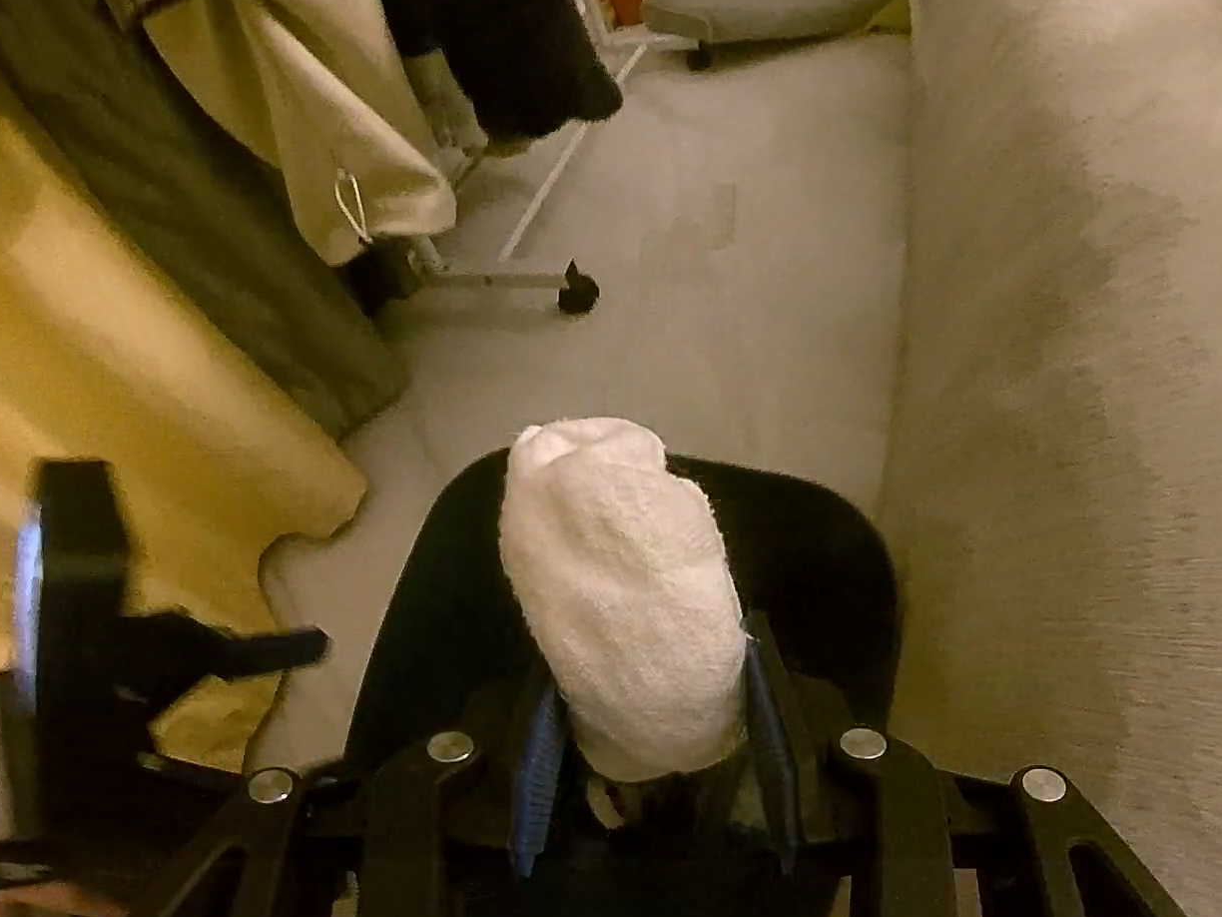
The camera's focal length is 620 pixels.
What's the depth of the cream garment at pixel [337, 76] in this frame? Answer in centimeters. 31.1 centimeters or so.
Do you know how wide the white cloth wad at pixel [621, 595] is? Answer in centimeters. Best guess: 3.6 centimeters.
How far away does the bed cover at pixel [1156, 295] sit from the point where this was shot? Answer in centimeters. 10.8 centimeters, roughly.
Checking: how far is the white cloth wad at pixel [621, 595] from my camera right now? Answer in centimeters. The camera is 9.8 centimeters from the white cloth wad at pixel [621, 595].
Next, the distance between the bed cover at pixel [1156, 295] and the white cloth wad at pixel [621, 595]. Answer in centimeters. Around 14.3 centimeters.
